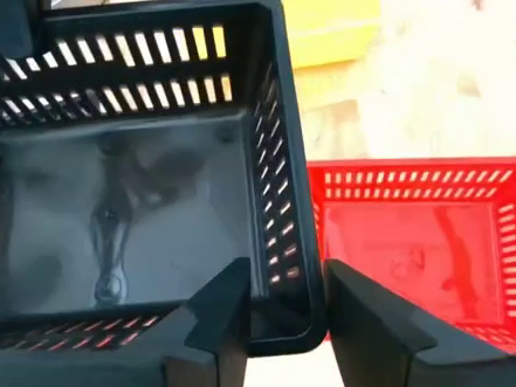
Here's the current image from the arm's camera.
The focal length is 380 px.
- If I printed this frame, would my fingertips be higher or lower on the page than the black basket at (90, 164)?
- Lower.
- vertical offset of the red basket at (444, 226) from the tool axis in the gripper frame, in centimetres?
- Down 4.7 cm.
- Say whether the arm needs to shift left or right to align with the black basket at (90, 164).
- Left.
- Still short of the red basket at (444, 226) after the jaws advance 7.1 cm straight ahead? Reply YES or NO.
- YES.
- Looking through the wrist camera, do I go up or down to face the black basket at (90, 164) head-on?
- Up.
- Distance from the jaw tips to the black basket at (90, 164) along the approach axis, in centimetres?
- 6.5 cm.
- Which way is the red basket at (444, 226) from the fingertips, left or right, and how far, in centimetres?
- Right 12.8 cm.
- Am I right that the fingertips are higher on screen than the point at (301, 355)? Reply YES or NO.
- YES.
